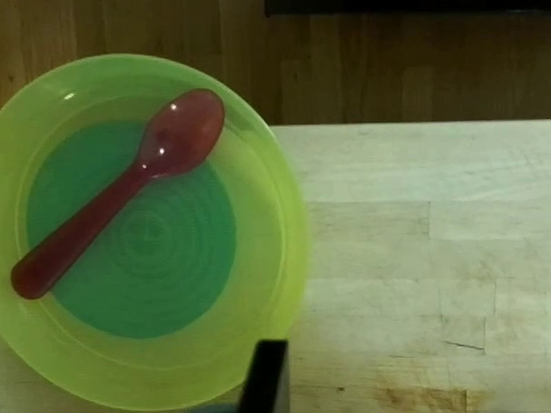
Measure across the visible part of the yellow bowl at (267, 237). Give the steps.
True span ≈ 18.4 cm
Edges: (15, 353), (254, 109)
Span in the image = √((254 − 15)² + (353 − 109)²) = 342 px
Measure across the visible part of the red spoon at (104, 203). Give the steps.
True span ≈ 15.3 cm
Edges: (13, 285), (221, 100)
Span in the image = √((221 − 13)² + (285 − 100)²) = 278 px
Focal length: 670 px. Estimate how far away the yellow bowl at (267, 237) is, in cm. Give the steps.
Depth = focal length × true span ÷ span in the image = 670 × 18.4 ÷ 342 = 36.0 cm
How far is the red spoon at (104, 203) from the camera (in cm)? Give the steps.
Depth = focal length × true span ÷ span in the image = 670 × 15.3 ÷ 278 = 36.9 cm
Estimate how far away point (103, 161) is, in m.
0.366
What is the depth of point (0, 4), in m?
1.290
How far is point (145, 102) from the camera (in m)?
0.350
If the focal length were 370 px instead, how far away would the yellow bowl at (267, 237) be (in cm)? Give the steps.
Depth = focal length × true span ÷ span in the image = 370 × 18.4 ÷ 342 = 19.9 cm
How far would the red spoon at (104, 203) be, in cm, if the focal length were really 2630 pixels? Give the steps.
Depth = focal length × true span ÷ span in the image = 2630 × 15.3 ÷ 278 = 144.7 cm
